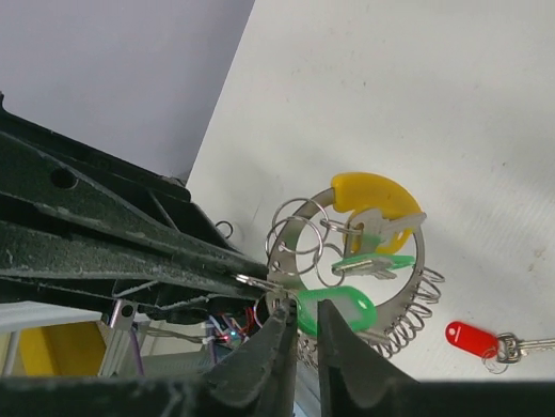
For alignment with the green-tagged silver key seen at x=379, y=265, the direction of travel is right.
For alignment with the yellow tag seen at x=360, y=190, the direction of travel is right.
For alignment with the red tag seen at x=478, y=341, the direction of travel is right.
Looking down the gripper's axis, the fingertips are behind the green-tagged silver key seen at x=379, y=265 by 1.4 inches.
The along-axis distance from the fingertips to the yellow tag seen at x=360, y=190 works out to 2.3 inches.
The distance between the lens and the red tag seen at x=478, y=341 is 13.9 inches.
